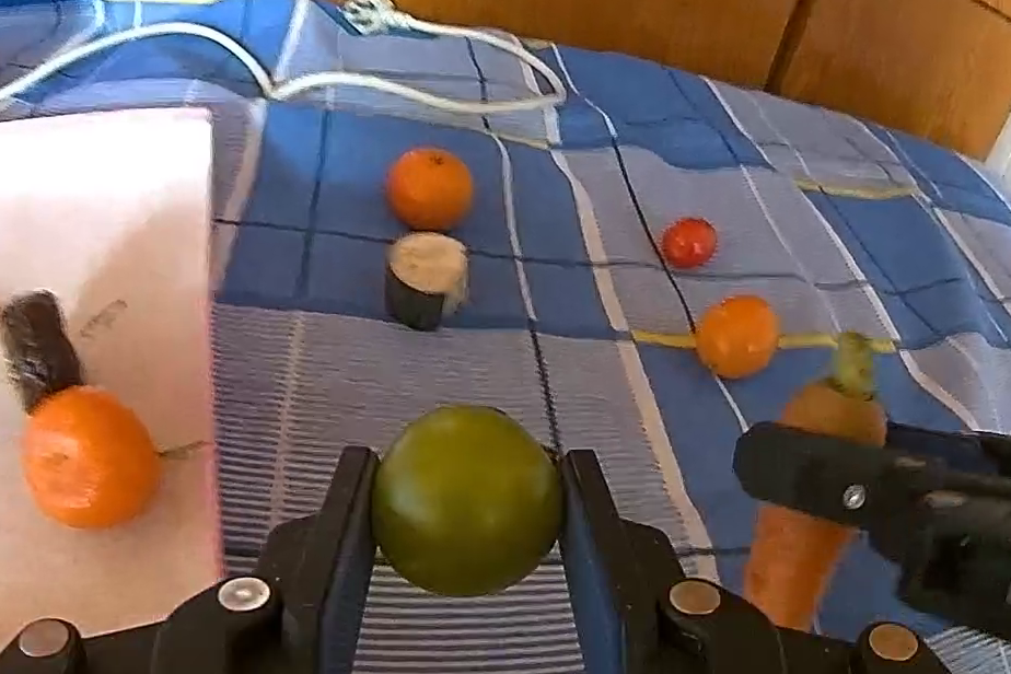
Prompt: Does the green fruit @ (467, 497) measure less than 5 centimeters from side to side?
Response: yep

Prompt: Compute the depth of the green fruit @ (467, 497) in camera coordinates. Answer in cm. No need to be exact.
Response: 10 centimeters

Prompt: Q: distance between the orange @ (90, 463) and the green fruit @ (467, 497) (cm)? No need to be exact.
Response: 11 centimeters

